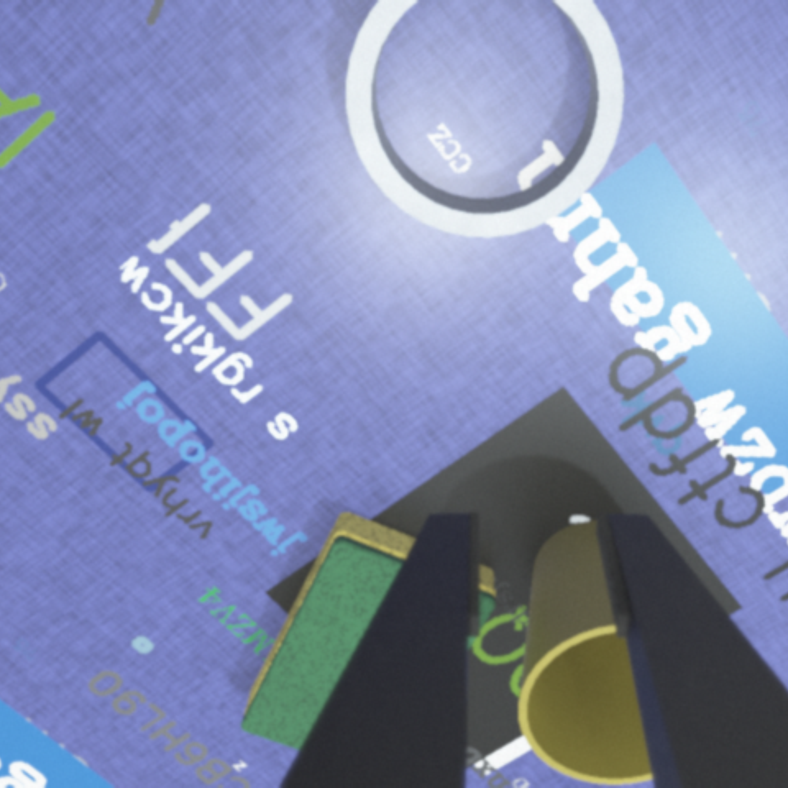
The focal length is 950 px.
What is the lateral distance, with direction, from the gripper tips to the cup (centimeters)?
right by 3.7
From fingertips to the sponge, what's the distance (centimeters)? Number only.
27.2
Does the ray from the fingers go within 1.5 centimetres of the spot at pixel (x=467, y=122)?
Nope.
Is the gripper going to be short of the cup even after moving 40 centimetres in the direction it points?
Nope.
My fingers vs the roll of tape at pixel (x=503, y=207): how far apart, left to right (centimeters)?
left by 0.1
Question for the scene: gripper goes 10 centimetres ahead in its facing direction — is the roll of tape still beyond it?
Yep.
